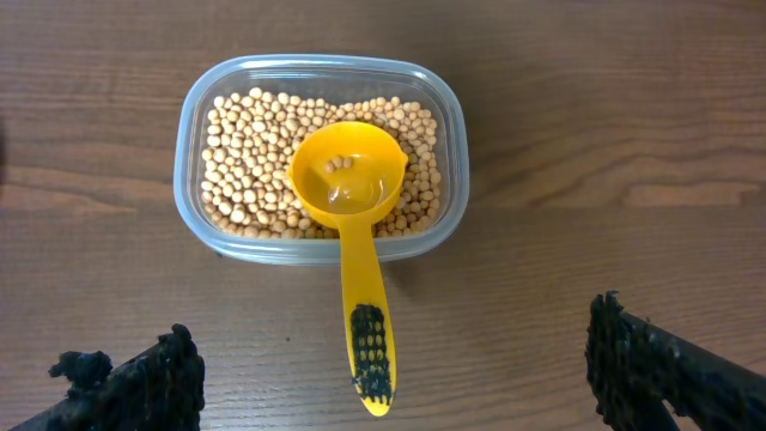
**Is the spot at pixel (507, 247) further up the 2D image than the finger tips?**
Yes.

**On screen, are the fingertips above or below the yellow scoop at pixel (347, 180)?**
Below.

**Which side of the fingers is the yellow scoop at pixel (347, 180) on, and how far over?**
21 mm left.

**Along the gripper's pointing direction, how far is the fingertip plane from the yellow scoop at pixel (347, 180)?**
159 mm.

